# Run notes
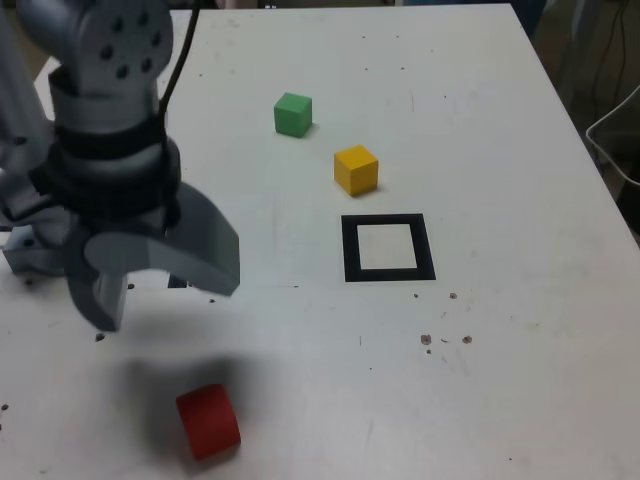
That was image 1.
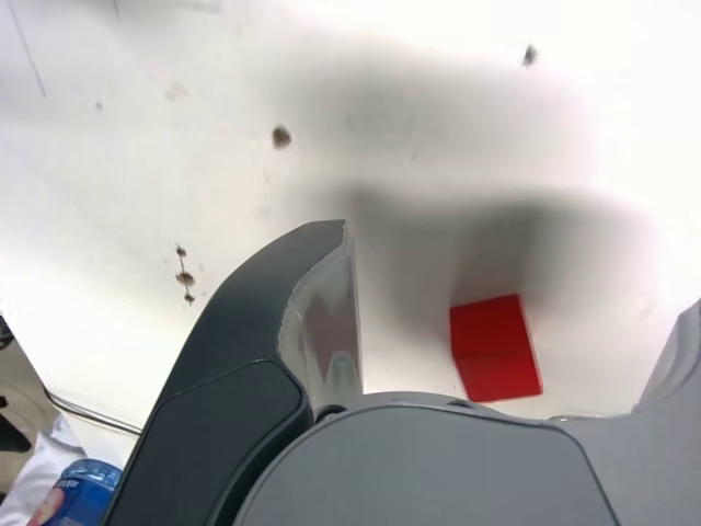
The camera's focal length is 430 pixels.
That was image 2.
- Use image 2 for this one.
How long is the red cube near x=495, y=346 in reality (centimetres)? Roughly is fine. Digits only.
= 5
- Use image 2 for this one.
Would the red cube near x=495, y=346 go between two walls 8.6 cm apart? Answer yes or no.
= yes
